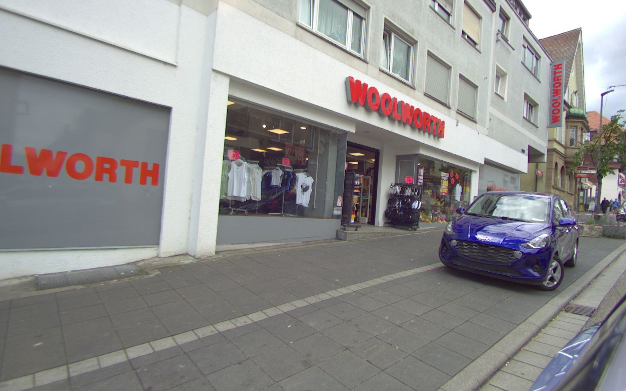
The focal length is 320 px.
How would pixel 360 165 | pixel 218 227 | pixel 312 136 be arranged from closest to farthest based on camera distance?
pixel 218 227
pixel 312 136
pixel 360 165

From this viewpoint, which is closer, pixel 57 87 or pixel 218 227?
pixel 57 87

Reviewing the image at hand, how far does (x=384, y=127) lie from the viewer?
932 centimetres

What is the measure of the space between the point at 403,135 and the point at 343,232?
385cm

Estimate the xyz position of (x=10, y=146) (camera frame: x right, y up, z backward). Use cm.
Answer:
(-415, 60, -450)

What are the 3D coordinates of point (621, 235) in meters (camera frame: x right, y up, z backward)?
(10.95, -1.46, -11.34)

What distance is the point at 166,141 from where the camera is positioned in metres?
5.83

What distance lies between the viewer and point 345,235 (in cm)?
833

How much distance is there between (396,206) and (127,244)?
861 centimetres

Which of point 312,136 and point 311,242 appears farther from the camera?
point 312,136

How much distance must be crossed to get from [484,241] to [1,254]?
709 cm

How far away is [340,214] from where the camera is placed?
877cm

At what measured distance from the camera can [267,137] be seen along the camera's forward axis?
12804 millimetres

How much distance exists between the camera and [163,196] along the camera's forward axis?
584 cm

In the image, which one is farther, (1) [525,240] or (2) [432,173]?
(2) [432,173]

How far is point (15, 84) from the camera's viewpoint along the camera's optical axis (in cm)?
452

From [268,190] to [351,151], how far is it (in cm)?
739

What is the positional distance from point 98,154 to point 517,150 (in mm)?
18030

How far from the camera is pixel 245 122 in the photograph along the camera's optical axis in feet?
35.5

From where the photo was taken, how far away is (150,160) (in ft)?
18.6

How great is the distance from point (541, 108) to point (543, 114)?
492 mm

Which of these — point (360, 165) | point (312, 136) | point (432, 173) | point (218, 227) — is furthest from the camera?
point (360, 165)

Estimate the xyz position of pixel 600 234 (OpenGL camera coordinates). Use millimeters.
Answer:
(10292, -1459, -11419)
